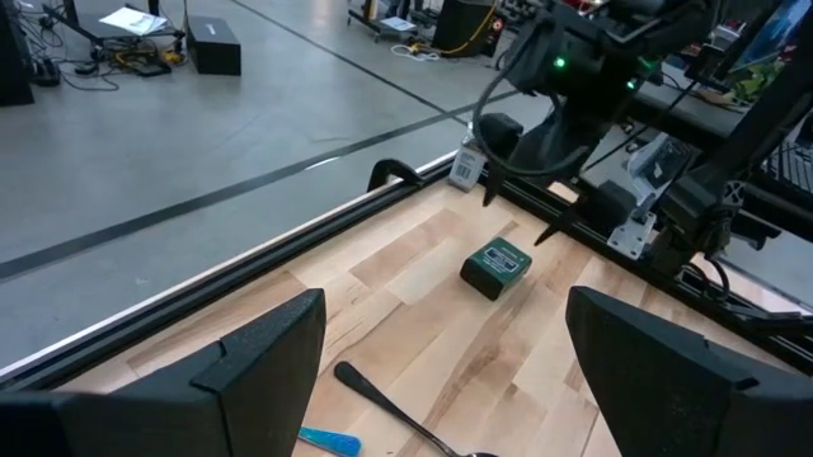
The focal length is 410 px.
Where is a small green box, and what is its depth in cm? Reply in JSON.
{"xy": [496, 267], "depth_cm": 51.3}
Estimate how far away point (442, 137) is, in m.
2.907
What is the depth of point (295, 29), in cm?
401.4
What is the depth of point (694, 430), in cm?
6.5
